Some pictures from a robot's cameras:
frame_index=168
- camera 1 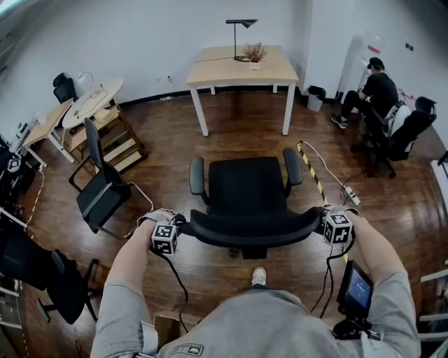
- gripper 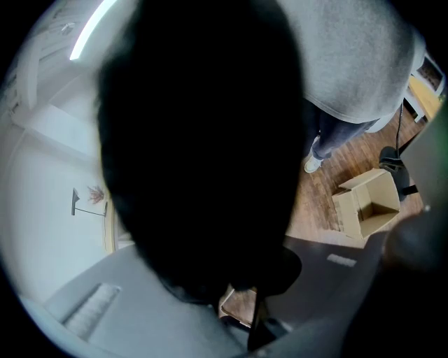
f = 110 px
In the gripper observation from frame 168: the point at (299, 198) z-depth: 29.2 inches
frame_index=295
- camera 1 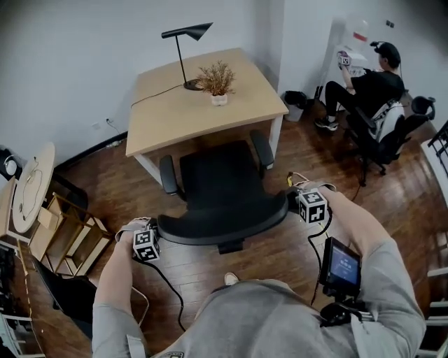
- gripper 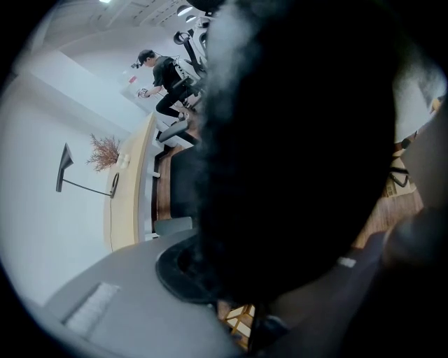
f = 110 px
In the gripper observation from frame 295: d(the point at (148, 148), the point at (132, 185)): 9.4 inches
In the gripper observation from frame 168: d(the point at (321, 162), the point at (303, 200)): 14.3 inches
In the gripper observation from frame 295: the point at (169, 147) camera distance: 63.5 inches
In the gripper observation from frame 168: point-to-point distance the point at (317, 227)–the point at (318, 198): 9.2 inches
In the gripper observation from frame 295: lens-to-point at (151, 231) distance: 45.5 inches
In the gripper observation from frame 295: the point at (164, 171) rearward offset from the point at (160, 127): 31.9 inches
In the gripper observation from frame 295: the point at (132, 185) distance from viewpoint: 16.9 inches
